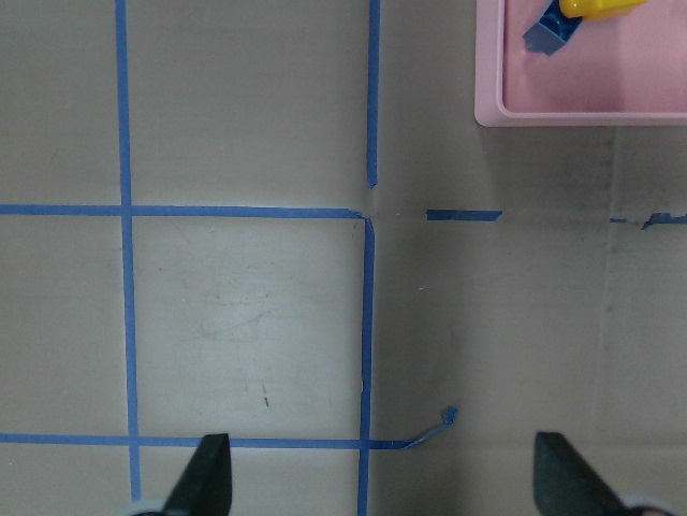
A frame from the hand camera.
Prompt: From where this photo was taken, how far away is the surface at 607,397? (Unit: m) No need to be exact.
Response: Around 0.51 meters.

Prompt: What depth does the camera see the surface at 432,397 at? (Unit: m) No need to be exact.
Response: About 0.51 meters from the camera.

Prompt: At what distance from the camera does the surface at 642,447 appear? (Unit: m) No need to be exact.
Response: Approximately 0.52 meters.

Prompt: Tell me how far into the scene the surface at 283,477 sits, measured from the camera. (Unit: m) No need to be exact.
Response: It's 0.52 meters away.

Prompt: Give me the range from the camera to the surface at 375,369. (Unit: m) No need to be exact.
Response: Close to 0.51 meters.

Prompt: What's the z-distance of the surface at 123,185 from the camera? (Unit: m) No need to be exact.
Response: 0.49 meters from the camera.

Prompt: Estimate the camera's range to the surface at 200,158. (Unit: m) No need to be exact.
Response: About 0.48 meters.

